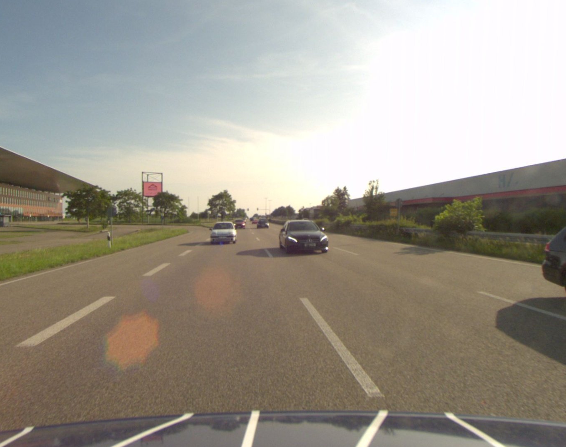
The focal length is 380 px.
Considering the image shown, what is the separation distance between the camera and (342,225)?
37.7m

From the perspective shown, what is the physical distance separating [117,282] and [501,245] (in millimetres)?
9447

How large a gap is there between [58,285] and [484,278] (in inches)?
442

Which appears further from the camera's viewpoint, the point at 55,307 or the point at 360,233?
the point at 360,233

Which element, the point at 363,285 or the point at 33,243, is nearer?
the point at 363,285

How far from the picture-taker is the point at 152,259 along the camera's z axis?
53.3ft

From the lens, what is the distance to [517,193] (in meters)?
59.8

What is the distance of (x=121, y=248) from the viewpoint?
66.6 feet

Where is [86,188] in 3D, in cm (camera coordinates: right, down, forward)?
(-3790, -669, 6958)

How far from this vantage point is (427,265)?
12759 mm

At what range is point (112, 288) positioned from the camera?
9280 millimetres

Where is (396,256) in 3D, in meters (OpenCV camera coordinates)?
(4.49, 1.31, 15.67)

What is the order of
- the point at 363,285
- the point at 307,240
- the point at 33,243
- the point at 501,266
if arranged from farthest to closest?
1. the point at 33,243
2. the point at 307,240
3. the point at 363,285
4. the point at 501,266

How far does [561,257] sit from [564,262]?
151mm

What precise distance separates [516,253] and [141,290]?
8172 mm

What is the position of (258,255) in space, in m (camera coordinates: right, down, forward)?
(-1.18, 1.42, 16.75)

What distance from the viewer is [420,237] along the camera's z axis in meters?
21.7

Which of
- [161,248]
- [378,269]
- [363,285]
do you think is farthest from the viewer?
[161,248]

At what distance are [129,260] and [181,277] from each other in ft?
19.4

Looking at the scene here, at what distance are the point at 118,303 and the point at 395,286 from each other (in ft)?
20.7

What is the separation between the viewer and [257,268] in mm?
12568

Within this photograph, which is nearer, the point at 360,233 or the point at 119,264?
the point at 119,264

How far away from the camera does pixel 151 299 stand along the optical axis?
26.0ft
